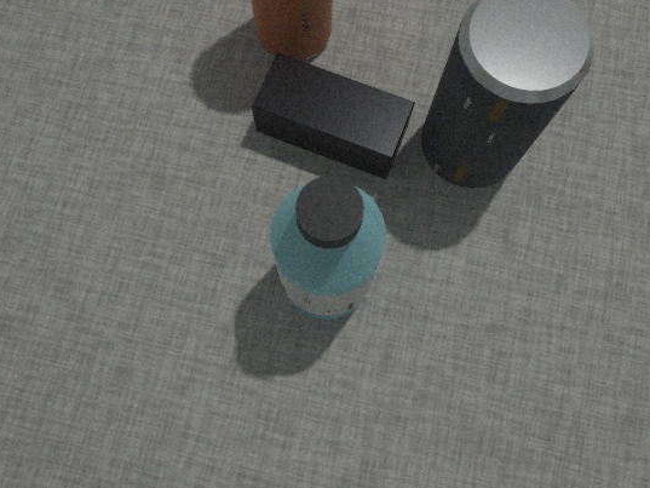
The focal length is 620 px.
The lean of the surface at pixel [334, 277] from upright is 32°.
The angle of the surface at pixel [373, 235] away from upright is 32°.
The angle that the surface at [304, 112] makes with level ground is 0°.
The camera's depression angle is 74°.
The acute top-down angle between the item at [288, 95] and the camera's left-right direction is 22°.
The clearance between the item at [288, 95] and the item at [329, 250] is 1.8 in.
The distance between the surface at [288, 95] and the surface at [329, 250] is 5.7 in.
